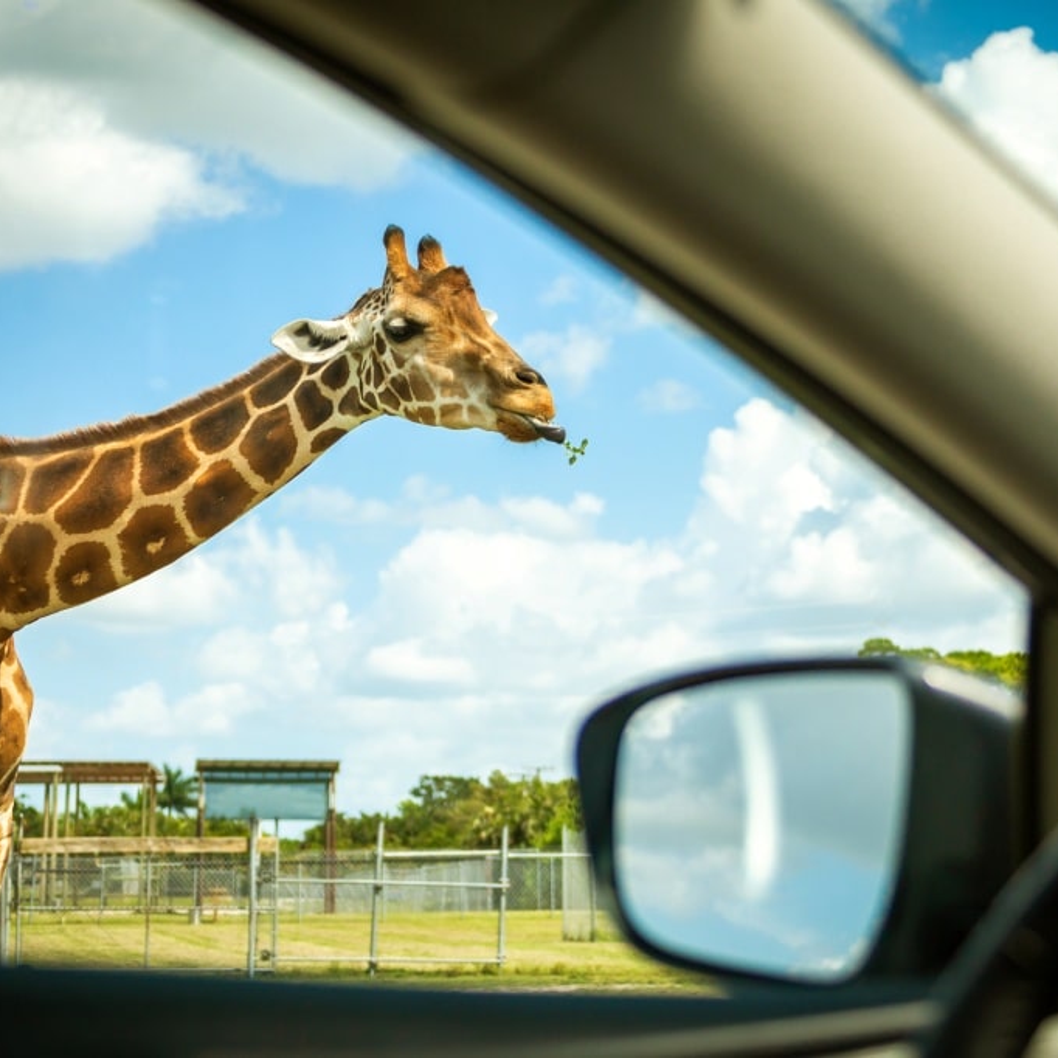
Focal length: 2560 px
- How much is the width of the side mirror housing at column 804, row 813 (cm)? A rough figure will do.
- 21 cm
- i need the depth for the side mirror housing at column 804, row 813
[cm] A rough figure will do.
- 126 cm
